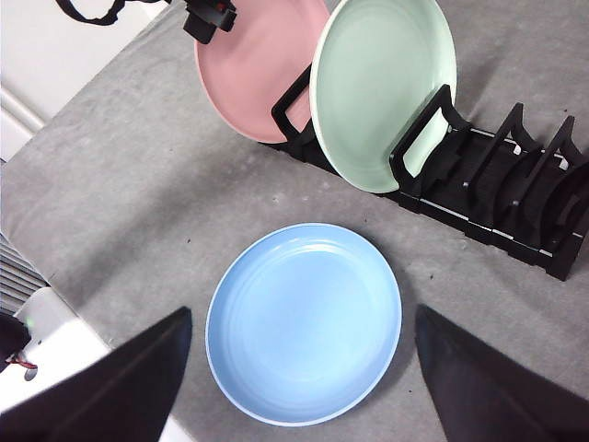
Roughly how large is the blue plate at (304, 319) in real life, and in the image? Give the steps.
True span ≈ 19.5 cm
Opposite edges: (229, 399), (377, 250)
Apparent span = √((377 - 229)² + (399 - 250)²) = 210 px
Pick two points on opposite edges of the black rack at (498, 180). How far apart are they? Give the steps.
True span ≈ 11.9 cm
Opposite edges: (469, 236), (522, 122)
Apparent span = √((522 - 469)² + (236 - 122)²) = 126 px
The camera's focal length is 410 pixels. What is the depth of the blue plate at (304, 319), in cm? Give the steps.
Depth = focal length · true span / apparent span = 410 · 19.5 / 210 = 38.1 cm
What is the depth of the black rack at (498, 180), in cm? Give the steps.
Depth = focal length · true span / apparent span = 410 · 11.9 / 126 = 38.7 cm
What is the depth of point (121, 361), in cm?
8.9
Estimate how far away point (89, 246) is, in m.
0.587
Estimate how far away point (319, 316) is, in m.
0.413
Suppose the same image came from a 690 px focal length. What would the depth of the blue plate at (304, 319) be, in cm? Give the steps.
Depth = focal length · true span / apparent span = 690 · 19.5 / 210 = 64.1 cm
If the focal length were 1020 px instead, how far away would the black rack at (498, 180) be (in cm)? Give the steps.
Depth = focal length · true span / apparent span = 1020 · 11.9 / 126 = 96.3 cm
